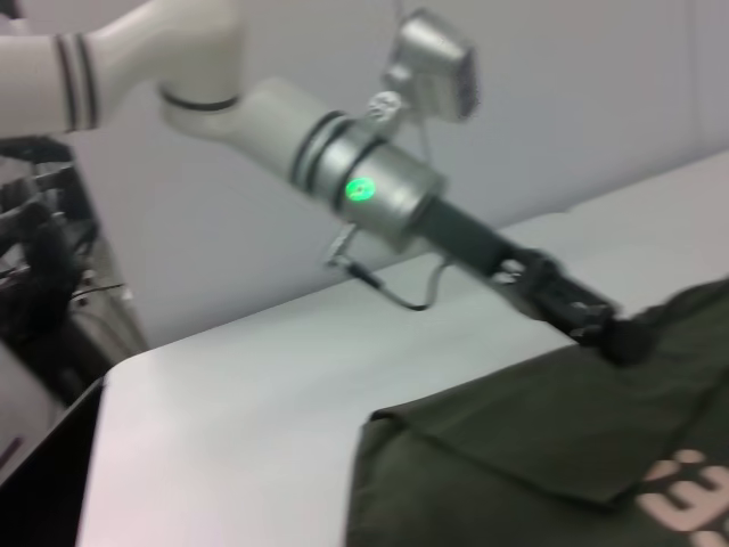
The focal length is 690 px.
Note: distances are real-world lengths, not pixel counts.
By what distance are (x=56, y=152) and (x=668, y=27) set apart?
1096 millimetres

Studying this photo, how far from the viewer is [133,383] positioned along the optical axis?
2.409 feet

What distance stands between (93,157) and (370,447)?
17.51 inches

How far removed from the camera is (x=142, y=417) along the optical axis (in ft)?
2.156

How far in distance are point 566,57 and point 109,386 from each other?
0.649 m

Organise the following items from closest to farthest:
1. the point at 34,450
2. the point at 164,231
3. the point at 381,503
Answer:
the point at 381,503 → the point at 34,450 → the point at 164,231

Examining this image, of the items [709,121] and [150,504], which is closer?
[150,504]

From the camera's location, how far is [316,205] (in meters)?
0.820

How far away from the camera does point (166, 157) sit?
2.479ft

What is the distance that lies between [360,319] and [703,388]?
35.6 centimetres

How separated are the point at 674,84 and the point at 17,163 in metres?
1.355

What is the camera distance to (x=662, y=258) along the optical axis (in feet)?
2.263

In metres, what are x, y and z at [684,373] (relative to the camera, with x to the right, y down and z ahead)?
(0.224, 0.070, 0.499)

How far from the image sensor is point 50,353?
1.597 m

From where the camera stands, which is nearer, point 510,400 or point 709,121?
point 510,400

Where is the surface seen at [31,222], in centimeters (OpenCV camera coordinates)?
(-65.8, -10.3, 134.8)

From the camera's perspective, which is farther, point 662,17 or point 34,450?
point 662,17

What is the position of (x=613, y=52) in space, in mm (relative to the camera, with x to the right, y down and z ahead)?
(297, -274, 856)

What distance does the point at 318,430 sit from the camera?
560 mm

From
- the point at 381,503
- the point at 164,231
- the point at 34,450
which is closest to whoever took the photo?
the point at 381,503

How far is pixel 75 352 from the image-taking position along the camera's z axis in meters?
1.630

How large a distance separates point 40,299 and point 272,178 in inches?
36.33

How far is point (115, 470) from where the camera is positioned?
0.583m
